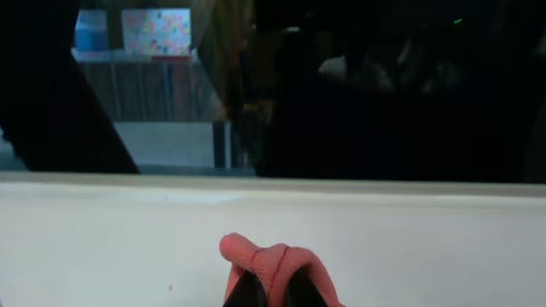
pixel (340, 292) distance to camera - 60.4cm
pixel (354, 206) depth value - 55.2cm
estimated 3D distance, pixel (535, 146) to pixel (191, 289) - 64.4cm
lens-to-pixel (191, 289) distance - 61.9cm
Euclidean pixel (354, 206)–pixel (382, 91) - 19.1cm
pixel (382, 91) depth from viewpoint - 51.7cm
